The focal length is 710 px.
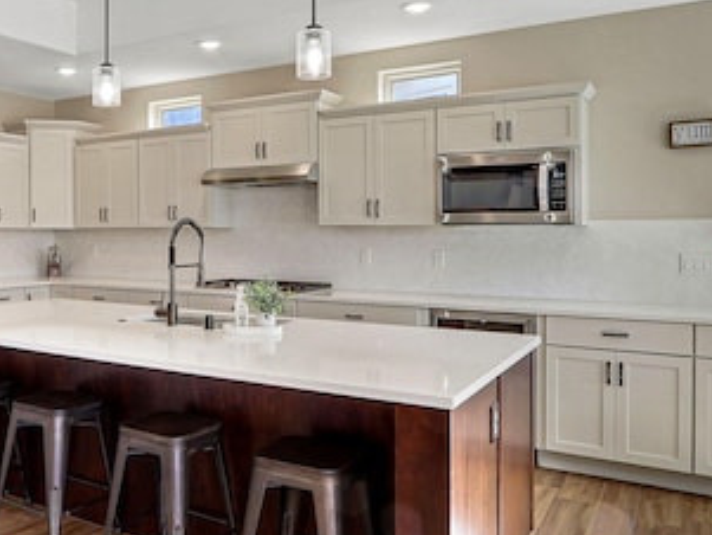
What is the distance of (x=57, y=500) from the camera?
2.67 metres

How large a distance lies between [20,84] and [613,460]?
17.0 ft

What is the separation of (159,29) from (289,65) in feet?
4.06

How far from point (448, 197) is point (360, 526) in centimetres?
255

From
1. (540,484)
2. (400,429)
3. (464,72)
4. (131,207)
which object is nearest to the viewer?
(400,429)

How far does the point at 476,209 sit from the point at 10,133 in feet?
13.2

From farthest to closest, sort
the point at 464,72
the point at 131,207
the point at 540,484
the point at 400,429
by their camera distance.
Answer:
1. the point at 131,207
2. the point at 464,72
3. the point at 540,484
4. the point at 400,429

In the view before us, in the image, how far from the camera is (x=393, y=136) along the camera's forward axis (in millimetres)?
4799

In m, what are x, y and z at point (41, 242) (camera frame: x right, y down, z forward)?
(-2.99, -0.23, 6.34)

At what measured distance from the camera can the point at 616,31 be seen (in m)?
4.52

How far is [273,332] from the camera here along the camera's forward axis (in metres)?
2.93

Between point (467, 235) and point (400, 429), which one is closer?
point (400, 429)

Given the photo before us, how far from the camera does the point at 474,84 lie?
192 inches

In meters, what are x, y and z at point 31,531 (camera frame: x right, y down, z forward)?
(-1.42, 1.16, 2.95)

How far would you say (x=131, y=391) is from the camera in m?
2.94

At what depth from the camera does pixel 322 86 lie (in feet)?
17.6

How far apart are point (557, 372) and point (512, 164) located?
1.22 meters

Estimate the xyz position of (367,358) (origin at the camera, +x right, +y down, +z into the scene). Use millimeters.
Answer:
(22, 299, 2444)

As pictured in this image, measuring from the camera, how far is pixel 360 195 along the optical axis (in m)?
4.91

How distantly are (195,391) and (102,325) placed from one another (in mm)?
615

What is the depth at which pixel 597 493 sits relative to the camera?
402 cm

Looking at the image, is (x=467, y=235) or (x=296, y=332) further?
(x=467, y=235)
